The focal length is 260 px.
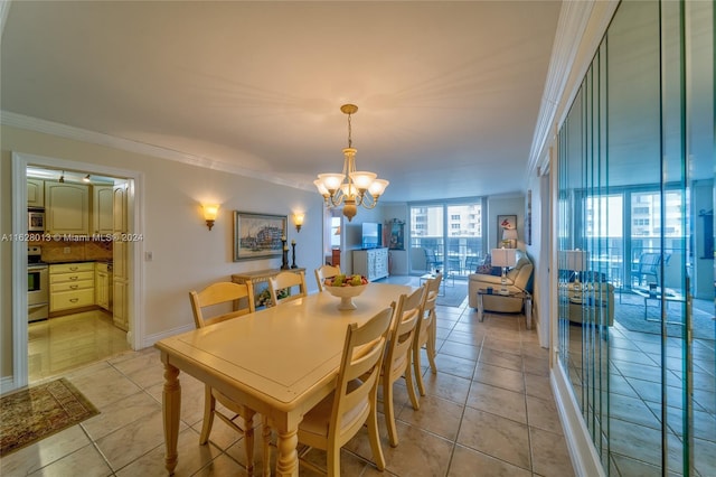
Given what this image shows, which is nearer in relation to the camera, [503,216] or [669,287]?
[669,287]

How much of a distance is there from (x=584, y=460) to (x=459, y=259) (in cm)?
698

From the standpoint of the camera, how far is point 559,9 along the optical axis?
1.26 m

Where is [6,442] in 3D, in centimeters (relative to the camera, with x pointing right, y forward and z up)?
(-233, 175, -135)

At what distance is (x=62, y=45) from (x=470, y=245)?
8.29 m

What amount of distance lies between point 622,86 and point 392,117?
163 centimetres

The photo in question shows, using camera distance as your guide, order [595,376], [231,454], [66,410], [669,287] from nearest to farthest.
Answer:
[669,287] < [595,376] < [231,454] < [66,410]

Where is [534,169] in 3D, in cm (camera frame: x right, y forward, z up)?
(257, 385, 100)

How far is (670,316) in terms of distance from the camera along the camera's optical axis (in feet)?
2.52

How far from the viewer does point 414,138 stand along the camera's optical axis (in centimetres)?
293

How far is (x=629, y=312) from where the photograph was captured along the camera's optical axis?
103cm

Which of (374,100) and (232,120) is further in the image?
(232,120)

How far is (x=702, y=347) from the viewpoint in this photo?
635 millimetres

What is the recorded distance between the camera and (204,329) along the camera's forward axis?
5.38ft

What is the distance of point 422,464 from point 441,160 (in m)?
3.45

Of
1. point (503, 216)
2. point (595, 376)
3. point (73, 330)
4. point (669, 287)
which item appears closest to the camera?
point (669, 287)

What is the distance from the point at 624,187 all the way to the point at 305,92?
1.92m

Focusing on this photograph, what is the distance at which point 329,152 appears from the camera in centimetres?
340

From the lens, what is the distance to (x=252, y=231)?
4.32m

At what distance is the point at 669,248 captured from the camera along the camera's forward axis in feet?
2.52

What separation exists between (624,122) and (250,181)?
4346 mm

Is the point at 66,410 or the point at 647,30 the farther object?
the point at 66,410

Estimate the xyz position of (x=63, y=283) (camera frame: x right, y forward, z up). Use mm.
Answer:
(-4807, 4309, -739)
